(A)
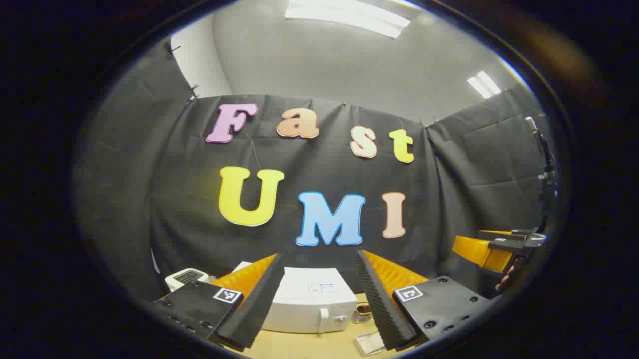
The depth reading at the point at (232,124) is 34 inches.
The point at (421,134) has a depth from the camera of 44 inches.
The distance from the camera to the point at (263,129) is 35 inches.
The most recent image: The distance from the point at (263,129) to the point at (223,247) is 31 inches.
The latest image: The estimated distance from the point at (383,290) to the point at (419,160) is 48 inches.
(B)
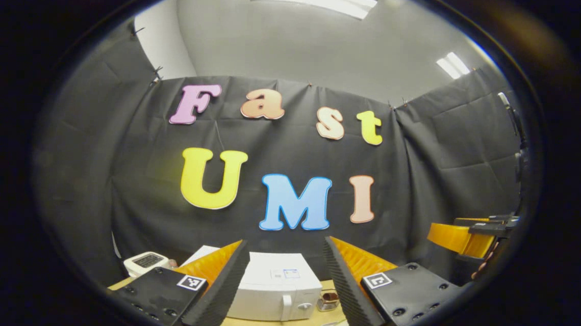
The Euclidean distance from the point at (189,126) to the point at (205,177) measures 14 inches.
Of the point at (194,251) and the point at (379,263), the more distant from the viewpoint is the point at (194,251).
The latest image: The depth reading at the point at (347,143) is 38 inches.
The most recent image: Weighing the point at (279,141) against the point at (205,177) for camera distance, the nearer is the point at (205,177).
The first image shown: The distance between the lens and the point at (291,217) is 30 inches.
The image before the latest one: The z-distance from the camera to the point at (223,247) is 24 inches.
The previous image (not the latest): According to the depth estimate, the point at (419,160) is 40 inches from the camera.
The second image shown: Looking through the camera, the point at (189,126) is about 31 inches away.
